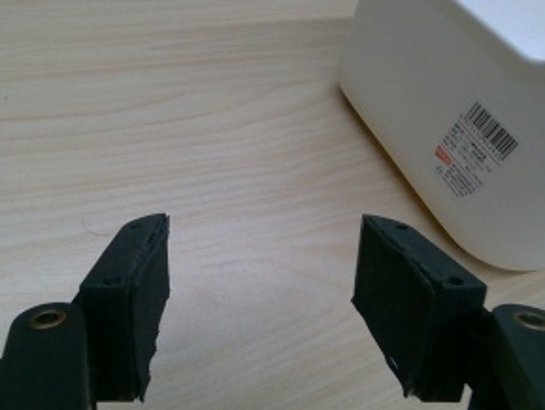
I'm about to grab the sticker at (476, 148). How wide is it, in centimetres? 3.4 centimetres, roughly.
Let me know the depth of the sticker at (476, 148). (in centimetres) I'd estimate 16.6 centimetres.
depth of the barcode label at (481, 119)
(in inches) Depth: 6.3 inches.
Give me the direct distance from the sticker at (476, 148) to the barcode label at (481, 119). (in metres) Close to 0.012 metres.
